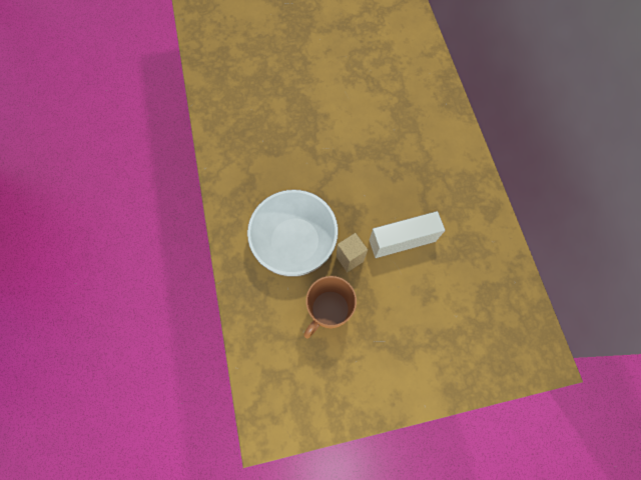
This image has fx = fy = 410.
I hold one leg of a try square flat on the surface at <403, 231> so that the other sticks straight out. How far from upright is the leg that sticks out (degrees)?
0°
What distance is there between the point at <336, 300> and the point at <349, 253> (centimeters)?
10.2 centimetres
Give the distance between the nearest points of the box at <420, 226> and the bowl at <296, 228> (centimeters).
6.0 centimetres
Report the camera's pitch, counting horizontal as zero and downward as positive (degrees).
72°
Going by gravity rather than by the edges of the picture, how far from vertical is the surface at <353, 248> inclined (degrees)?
90°
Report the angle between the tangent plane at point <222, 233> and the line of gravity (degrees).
90°
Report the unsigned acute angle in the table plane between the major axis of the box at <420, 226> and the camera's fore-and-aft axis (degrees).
76°
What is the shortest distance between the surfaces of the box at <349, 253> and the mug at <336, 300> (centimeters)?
3.4 centimetres
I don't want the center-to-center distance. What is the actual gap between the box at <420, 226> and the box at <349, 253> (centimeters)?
2.3 centimetres
